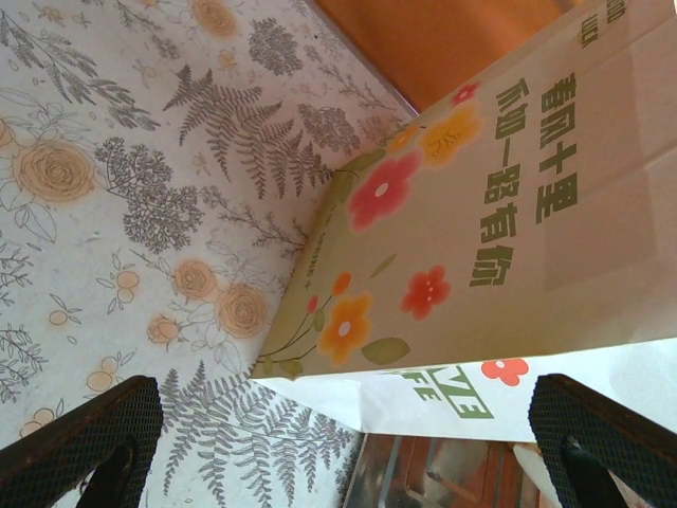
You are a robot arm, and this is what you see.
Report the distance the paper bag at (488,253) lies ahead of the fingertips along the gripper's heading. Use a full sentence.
Depth-wise, along the approach, the paper bag at (488,253) lies in front of the fingers by 8.9 centimetres.
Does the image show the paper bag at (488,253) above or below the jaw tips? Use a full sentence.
In the image, the paper bag at (488,253) is above the jaw tips.
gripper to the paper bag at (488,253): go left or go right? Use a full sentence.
The paper bag at (488,253) lies to the gripper's right.
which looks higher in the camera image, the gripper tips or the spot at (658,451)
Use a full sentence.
The gripper tips are higher in the camera image.
